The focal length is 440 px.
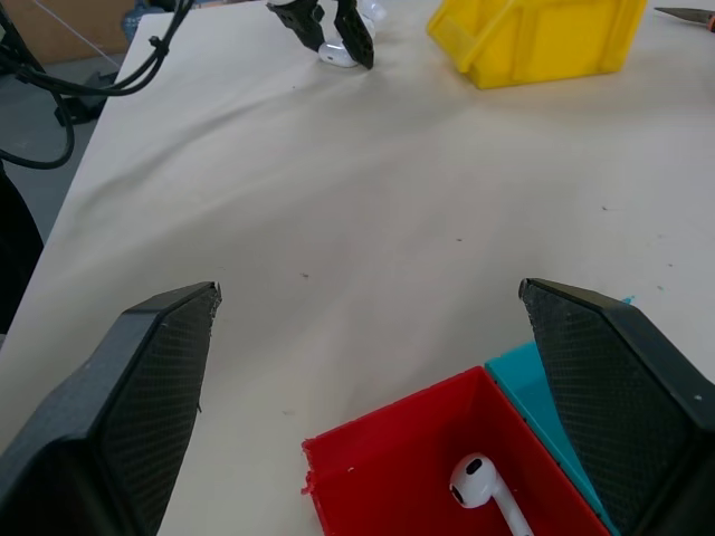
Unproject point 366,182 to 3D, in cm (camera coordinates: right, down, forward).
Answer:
(1.1, -5.9, 30.7)

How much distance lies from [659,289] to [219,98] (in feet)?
1.38

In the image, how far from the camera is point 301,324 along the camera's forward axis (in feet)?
0.72

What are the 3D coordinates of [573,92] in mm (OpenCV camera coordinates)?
(197, -155, 385)

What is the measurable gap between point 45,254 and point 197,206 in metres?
0.10

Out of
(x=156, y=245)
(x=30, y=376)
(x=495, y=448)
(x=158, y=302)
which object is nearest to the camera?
(x=158, y=302)

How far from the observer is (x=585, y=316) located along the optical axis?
0.08 metres

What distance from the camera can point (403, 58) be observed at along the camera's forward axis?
19.14 inches

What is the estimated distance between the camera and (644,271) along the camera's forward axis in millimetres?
221

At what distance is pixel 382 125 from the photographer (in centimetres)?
37.0

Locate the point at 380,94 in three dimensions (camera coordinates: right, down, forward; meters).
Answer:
(0.028, -0.165, 0.420)

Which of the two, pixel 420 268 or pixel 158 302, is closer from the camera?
pixel 158 302

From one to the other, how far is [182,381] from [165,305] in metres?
0.01

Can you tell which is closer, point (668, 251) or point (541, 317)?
point (541, 317)

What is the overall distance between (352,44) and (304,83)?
6.3 centimetres

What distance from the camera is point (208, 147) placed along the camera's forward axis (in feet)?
1.23

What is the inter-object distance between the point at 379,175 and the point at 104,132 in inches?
11.50

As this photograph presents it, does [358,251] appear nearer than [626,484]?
No

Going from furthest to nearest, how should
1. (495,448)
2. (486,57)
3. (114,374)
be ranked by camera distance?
1. (486,57)
2. (495,448)
3. (114,374)

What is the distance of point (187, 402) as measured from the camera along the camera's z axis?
8.2 centimetres

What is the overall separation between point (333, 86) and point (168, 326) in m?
0.42

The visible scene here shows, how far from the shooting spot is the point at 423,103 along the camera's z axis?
394 mm

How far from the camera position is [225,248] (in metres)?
0.27
